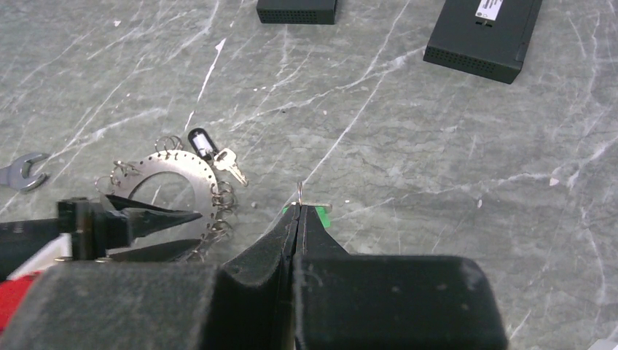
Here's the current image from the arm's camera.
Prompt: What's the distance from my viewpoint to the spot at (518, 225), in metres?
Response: Estimated at 0.296 metres.

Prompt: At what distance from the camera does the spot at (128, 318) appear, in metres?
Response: 0.030 metres or so.

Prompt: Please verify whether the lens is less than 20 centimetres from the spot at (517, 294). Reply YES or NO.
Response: NO

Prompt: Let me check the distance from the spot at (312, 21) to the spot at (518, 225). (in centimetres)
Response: roughly 33.3 centimetres

